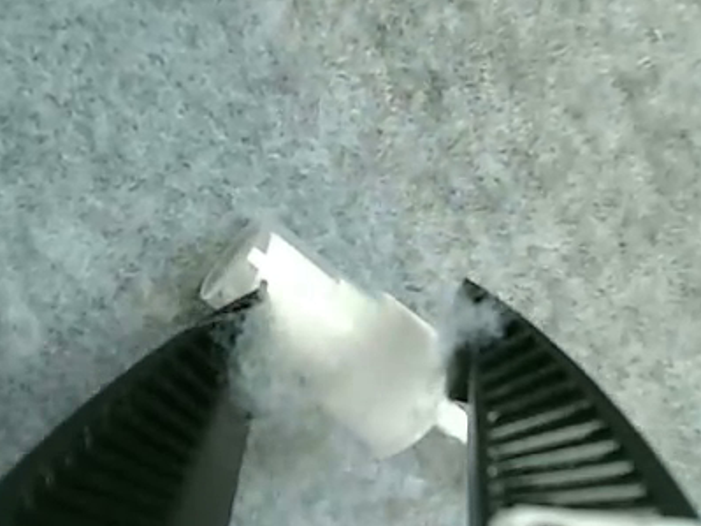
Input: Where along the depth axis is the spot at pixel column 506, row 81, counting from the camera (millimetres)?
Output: 144
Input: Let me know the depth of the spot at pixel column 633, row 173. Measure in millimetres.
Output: 156
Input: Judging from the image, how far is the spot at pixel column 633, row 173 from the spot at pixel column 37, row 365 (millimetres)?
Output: 116
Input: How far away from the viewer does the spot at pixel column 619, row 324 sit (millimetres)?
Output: 166
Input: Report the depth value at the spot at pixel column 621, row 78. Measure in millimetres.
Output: 149
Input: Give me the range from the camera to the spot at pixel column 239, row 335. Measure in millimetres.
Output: 126
